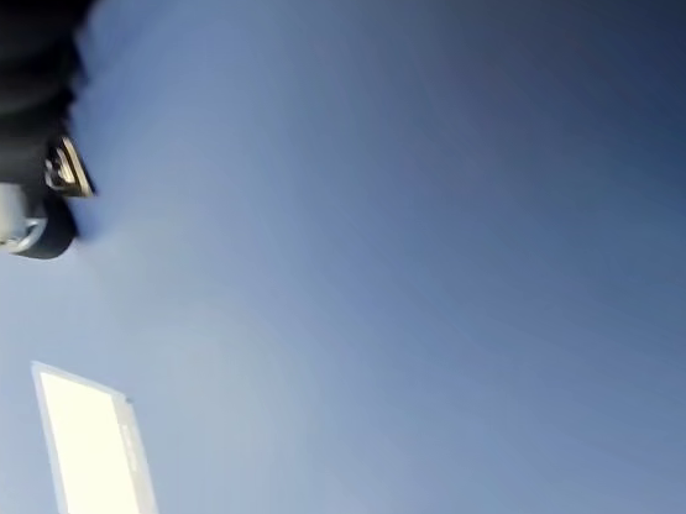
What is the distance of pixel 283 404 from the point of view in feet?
0.30

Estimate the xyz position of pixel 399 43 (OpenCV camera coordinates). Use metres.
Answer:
(0.011, -0.041, 0.075)

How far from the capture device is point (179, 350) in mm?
111

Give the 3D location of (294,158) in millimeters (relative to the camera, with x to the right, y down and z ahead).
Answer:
(-11, -23, 87)

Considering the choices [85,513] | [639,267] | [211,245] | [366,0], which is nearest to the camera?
[639,267]

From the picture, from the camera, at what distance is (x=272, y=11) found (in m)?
0.09

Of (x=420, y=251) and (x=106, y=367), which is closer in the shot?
(x=420, y=251)

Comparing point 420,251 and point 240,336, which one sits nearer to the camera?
point 420,251

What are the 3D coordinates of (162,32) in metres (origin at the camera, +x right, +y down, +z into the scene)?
(-0.052, -0.064, 0.106)

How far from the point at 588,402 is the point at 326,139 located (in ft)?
0.23

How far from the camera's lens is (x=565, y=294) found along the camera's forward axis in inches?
2.52

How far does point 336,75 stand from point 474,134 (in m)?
0.03

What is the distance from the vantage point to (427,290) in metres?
0.07

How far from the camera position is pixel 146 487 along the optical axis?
128 millimetres

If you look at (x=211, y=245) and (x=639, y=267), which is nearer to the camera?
(x=639, y=267)

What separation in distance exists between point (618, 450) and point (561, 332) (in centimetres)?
2.0

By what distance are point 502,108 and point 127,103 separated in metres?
0.11

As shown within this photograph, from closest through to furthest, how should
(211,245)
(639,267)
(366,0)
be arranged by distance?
(639,267), (366,0), (211,245)

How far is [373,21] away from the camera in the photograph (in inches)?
3.09

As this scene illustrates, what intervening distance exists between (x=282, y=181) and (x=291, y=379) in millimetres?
49

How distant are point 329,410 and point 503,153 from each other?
0.211ft

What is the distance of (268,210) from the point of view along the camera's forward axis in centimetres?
9.2

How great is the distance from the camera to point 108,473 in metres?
0.13
